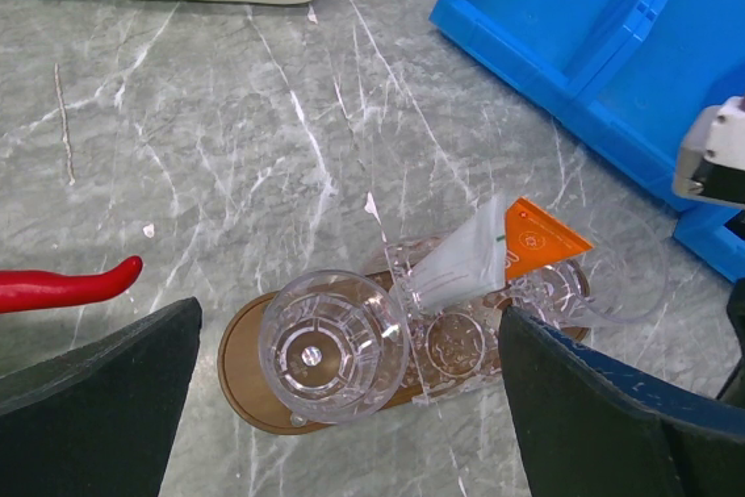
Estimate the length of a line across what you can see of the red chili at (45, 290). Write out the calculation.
Real size ~ 1.8 cm
Edges: (43, 271), (48, 308)
Apparent size = sqrt((48 - 43)**2 + (308 - 271)**2) = 37 px
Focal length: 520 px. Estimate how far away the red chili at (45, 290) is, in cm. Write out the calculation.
Depth = focal length * real size / apparent size = 520 * 1.8 / 37 = 25.3 cm
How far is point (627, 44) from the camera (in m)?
0.422
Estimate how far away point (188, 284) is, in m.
0.384
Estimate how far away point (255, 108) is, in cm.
43.9
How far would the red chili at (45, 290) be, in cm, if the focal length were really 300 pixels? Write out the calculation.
Depth = focal length * real size / apparent size = 300 * 1.8 / 37 = 14.6 cm
